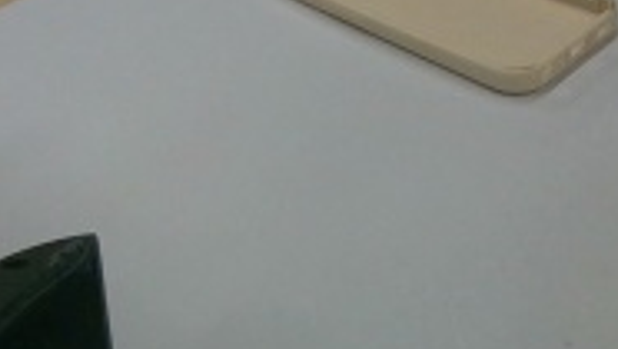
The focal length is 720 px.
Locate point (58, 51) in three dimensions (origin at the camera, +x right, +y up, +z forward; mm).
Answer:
(-124, 61, 377)

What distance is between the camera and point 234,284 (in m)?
0.244

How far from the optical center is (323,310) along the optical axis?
231 mm

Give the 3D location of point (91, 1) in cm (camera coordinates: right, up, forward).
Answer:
(-11.7, 9.4, 41.1)

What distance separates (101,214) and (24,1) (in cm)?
19.8

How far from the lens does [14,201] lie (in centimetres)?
29.2

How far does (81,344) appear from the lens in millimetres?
85

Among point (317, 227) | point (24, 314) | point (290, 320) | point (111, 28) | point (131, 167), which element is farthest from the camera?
point (111, 28)

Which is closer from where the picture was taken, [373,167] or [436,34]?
[373,167]

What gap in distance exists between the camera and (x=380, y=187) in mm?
269

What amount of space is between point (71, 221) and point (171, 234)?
0.135ft

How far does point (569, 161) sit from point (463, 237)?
0.186 ft

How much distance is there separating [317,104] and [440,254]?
10.0cm

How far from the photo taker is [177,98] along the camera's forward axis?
331 millimetres

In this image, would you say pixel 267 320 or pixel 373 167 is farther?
pixel 373 167

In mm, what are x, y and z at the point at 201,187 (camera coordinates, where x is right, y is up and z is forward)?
(-41, -5, 283)

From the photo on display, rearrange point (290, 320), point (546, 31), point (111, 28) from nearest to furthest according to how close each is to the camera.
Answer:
point (290, 320) < point (546, 31) < point (111, 28)

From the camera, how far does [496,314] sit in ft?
0.721

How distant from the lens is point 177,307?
240 millimetres

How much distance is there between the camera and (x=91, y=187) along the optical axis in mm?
292

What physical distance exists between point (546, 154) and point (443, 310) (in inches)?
3.33

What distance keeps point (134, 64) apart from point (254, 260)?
5.81 inches
